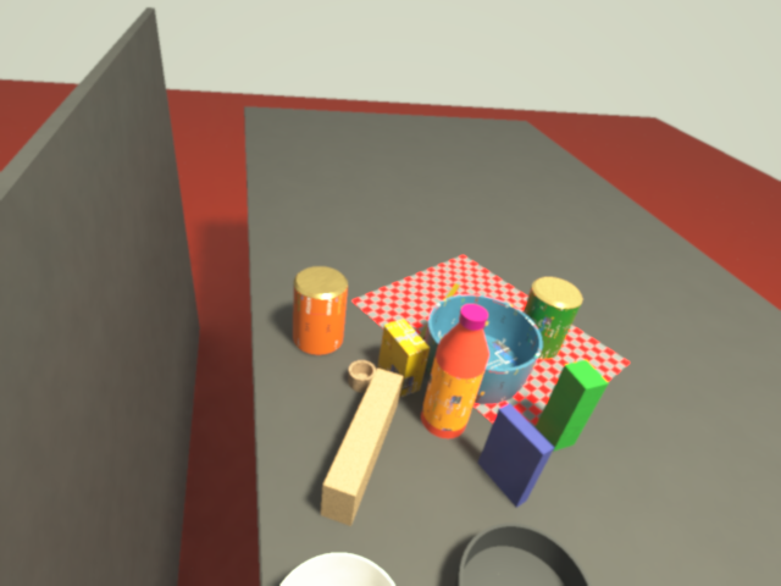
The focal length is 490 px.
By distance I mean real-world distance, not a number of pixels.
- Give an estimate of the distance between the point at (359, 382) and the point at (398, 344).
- approximately 7.5 cm
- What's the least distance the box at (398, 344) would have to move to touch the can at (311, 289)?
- approximately 6.5 cm
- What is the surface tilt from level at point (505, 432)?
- approximately 90 degrees
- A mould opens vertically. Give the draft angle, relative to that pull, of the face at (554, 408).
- approximately 0 degrees
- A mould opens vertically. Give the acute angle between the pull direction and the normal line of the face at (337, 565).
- approximately 88 degrees
